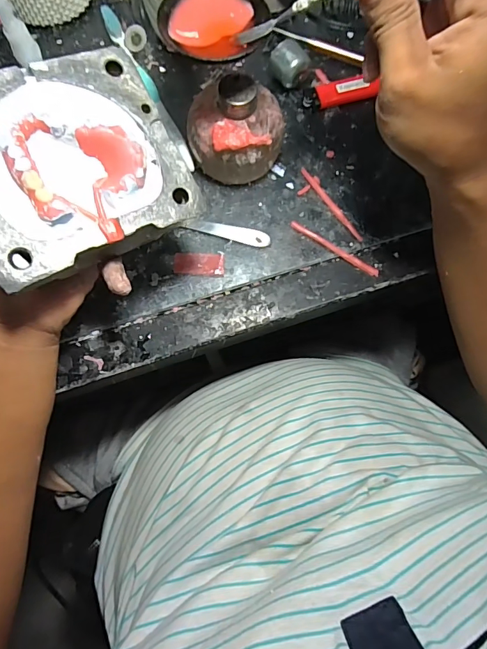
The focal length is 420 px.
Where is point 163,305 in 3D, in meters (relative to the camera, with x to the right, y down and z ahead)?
(-0.063, -0.015, 0.326)

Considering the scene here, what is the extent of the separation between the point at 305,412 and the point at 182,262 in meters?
0.151

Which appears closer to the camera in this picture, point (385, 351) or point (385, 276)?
point (385, 276)

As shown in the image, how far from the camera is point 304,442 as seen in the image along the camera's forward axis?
0.310m

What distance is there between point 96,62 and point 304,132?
0.619 feet

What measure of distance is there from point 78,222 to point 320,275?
188mm

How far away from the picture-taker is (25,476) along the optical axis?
0.928ft

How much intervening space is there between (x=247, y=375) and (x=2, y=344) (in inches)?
7.97

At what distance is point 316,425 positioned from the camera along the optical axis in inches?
12.53

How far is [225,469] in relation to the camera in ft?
1.036

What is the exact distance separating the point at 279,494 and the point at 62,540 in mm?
314

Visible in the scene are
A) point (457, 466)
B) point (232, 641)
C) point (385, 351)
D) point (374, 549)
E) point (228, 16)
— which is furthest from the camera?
point (385, 351)

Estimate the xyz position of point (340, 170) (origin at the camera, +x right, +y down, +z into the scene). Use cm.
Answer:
(8.3, -13.3, 36.0)

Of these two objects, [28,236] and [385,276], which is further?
[385,276]

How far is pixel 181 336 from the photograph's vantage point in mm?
322

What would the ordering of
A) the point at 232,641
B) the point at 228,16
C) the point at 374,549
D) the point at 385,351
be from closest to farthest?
the point at 232,641
the point at 374,549
the point at 228,16
the point at 385,351

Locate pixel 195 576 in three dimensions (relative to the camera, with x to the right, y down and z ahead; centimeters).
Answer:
(-3.1, 16.0, 27.5)

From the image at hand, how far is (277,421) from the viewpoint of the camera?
0.328 metres

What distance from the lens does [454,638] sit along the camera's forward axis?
192 mm

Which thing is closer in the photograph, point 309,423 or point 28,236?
point 28,236

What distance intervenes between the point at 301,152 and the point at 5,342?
27.5cm

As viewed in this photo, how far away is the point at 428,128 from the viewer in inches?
8.59

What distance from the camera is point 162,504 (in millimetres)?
328
